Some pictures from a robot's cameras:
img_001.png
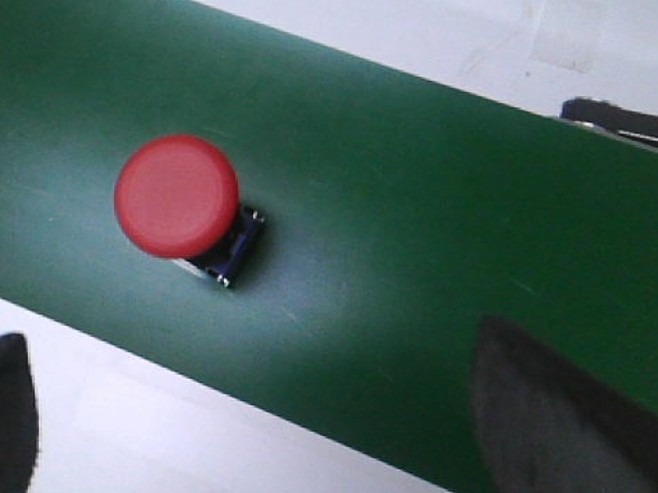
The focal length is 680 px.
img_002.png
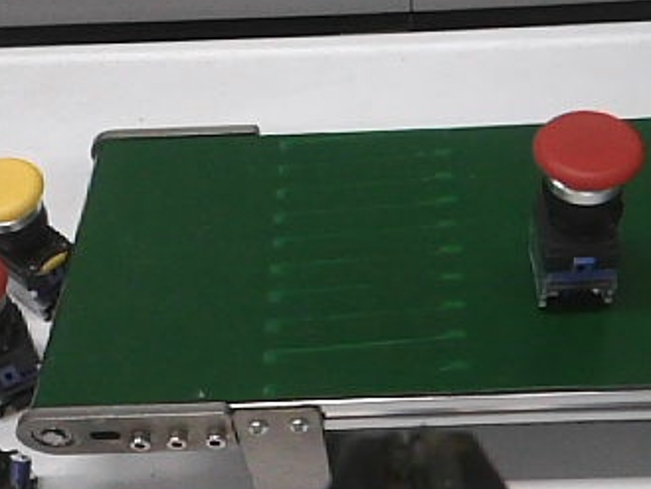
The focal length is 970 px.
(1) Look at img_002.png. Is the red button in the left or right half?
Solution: right
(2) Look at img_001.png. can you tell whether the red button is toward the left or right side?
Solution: left
